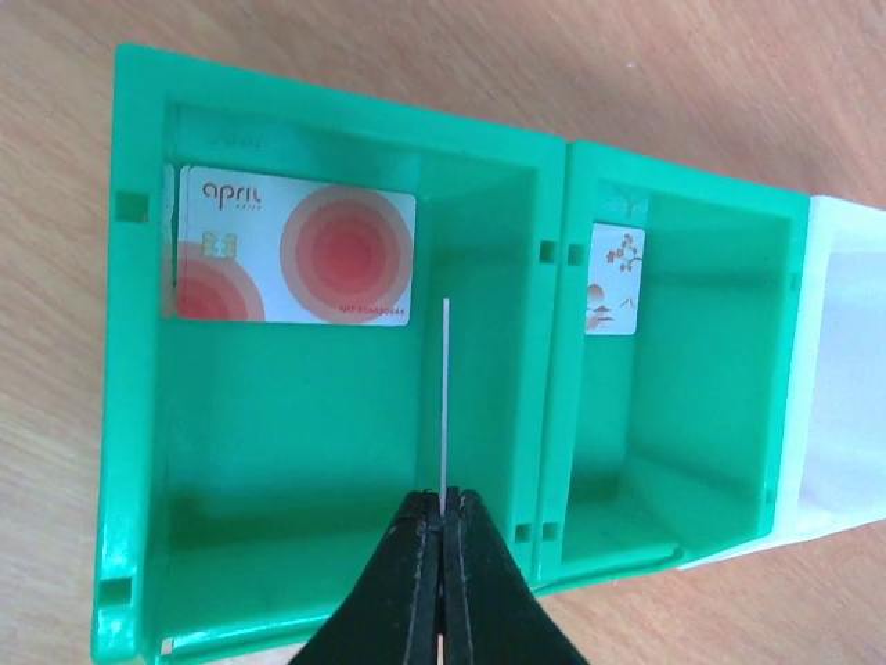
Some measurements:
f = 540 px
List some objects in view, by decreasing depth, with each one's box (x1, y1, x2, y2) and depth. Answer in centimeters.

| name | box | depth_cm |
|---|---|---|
| white plastic bin | [695, 197, 886, 565] | 30.6 |
| white card | [586, 223, 645, 335] | 26.6 |
| green plastic bin | [93, 46, 808, 664] | 21.2 |
| white card | [176, 166, 415, 326] | 20.0 |

